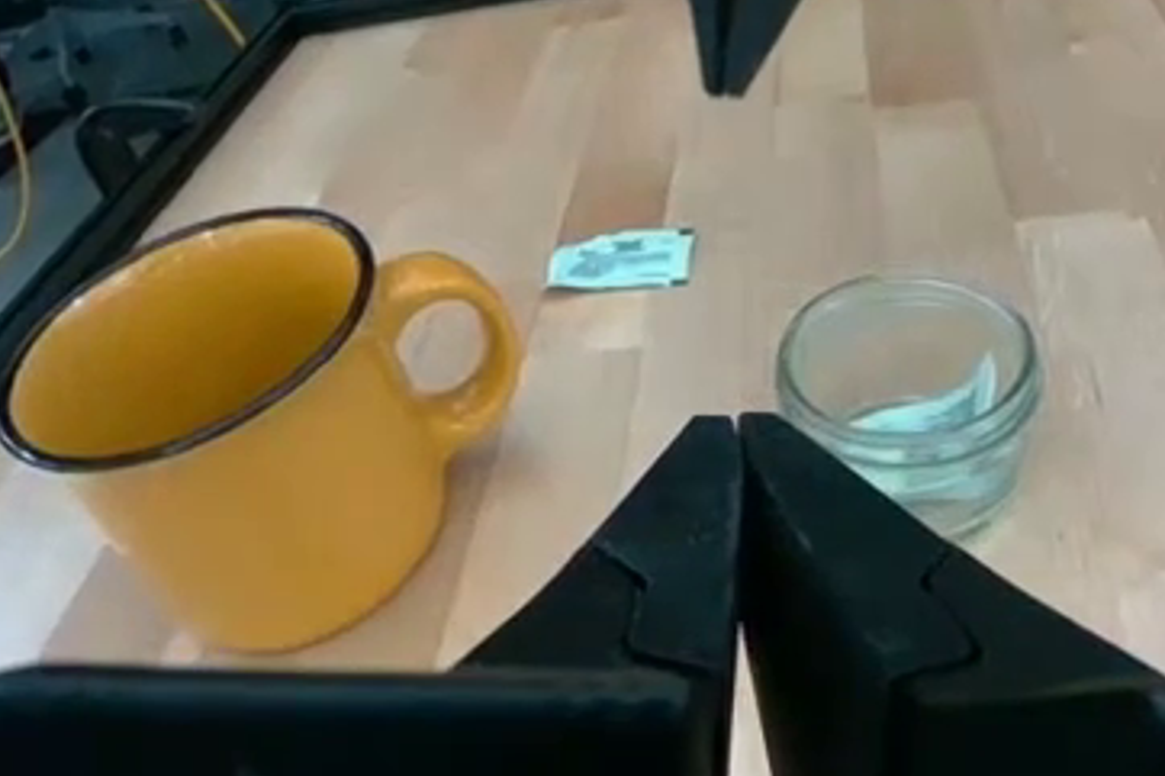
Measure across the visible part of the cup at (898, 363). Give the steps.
Physical size ≈ 7.4 cm
Edges: (812, 299), (1021, 456)
Size in pixels = √((1021 - 812)² + (456 - 299)²) = 261 px
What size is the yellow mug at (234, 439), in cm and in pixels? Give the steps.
Physical size ≈ 11.9 cm
Edges: (123, 551), (419, 255)
Size in pixels = √((419 - 123)² + (551 - 255)²) = 419 px
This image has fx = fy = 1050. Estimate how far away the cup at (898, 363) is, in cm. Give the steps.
Depth = focal length · physical size / size in pixels = 1050 · 7.4 / 261 = 29.8 cm
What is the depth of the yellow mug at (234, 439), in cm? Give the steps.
Depth = focal length · physical size / size in pixels = 1050 · 11.9 / 419 = 29.8 cm
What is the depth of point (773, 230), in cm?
44.7
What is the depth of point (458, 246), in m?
0.492
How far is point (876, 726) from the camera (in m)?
0.062
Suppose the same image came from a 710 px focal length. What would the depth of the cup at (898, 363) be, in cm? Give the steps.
Depth = focal length · physical size / size in pixels = 710 · 7.4 / 261 = 20.1 cm
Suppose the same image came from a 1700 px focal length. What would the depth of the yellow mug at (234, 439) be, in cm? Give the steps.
Depth = focal length · physical size / size in pixels = 1700 · 11.9 / 419 = 48.3 cm
